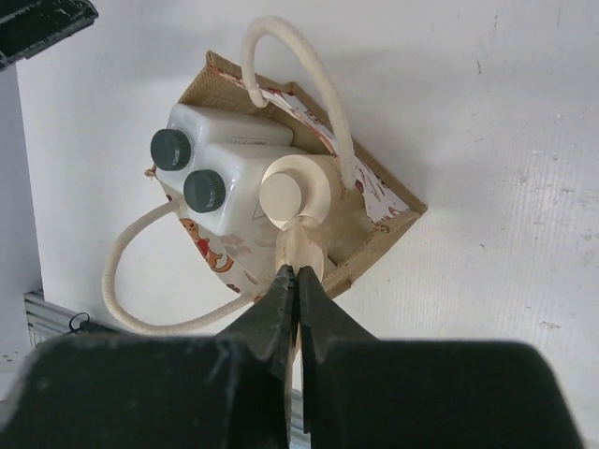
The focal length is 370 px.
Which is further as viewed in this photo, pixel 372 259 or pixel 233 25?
pixel 233 25

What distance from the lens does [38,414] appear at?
0.03 metres

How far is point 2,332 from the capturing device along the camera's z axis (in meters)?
0.79

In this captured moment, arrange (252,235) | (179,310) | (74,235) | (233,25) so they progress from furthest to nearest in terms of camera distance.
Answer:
(74,235)
(179,310)
(233,25)
(252,235)

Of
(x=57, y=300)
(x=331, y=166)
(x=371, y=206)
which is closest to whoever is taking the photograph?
(x=371, y=206)

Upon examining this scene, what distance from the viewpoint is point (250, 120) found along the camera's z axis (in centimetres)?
38.8

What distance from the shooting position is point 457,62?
0.35m

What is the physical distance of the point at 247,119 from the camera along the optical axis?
1.264 feet

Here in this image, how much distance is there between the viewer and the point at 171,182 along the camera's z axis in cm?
33.8

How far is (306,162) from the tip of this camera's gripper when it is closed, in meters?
0.17

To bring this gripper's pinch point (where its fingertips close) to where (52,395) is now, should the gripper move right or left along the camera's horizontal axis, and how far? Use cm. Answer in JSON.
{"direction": "left", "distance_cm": 2.0}

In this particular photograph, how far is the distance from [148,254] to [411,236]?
1.406 ft

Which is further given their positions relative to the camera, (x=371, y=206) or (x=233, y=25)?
(x=233, y=25)

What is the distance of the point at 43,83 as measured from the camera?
2.172 feet

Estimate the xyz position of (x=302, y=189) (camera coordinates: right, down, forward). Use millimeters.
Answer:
(1, -30, 290)

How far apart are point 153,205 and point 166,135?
0.30 metres

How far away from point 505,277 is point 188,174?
323 mm

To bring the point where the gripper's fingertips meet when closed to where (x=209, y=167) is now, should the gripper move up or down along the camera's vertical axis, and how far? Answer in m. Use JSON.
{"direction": "up", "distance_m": 0.068}

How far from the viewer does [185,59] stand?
1.654 ft

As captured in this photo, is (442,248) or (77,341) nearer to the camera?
(77,341)

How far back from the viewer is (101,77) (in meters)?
0.59

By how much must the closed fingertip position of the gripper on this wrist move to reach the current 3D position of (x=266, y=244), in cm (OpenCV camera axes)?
(-3.8, 0.2, 26.2)

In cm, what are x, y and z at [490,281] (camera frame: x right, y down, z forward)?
(19.6, 5.6, 37.4)

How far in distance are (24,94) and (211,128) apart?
2.032ft

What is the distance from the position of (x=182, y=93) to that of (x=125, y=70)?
122mm

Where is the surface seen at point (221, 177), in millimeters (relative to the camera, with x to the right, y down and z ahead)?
(-66, -42, 304)
